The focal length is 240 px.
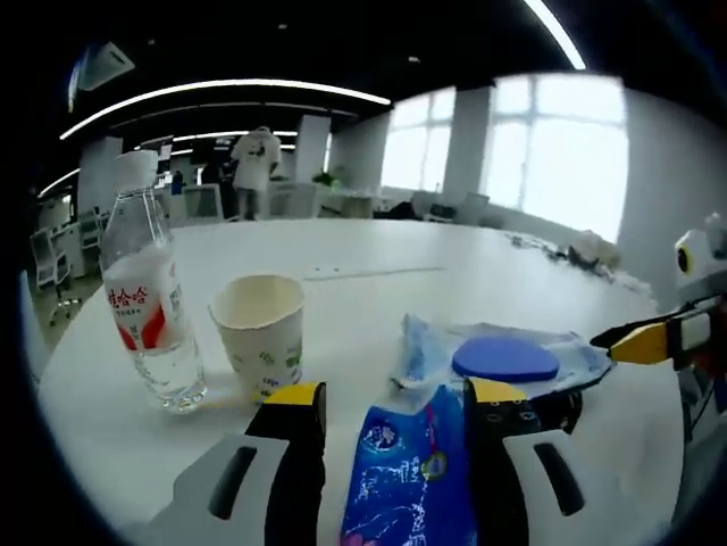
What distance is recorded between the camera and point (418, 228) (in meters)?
0.986

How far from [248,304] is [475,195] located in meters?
2.272

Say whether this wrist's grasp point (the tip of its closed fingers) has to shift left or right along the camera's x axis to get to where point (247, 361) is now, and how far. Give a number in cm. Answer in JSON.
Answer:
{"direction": "left", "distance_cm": 8.0}

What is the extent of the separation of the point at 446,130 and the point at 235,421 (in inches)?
147.27

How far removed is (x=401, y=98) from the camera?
3600mm

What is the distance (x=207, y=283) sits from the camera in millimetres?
302

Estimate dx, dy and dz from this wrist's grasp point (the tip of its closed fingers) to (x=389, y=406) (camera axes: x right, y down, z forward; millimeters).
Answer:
(3, 43, 39)

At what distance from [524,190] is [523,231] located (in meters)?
0.452

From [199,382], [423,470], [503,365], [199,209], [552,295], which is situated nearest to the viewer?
[423,470]

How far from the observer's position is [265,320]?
172 millimetres

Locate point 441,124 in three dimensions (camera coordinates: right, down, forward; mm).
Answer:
(791, -2325, 3003)

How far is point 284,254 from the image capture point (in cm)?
47.1

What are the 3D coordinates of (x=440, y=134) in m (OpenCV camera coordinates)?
(0.768, -2.154, 3.052)

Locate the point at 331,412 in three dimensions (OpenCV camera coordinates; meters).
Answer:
(-0.042, 0.097, 0.156)

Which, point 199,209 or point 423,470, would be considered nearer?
point 423,470

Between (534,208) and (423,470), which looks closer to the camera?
(423,470)

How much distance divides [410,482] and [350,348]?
147mm

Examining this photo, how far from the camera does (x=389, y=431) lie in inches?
5.40

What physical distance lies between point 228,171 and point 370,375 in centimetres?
257.5

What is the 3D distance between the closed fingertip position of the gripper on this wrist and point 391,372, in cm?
8.9

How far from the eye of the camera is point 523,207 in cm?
221.9

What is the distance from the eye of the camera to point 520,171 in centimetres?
215.5

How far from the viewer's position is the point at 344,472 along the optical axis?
11.2 cm

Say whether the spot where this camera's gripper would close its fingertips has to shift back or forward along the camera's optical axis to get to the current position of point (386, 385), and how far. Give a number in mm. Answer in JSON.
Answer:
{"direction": "forward", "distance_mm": 65}

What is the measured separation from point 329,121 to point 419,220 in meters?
4.148

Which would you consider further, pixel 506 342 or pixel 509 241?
pixel 509 241

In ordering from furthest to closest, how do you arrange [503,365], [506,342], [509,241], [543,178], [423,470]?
1. [543,178]
2. [509,241]
3. [506,342]
4. [503,365]
5. [423,470]
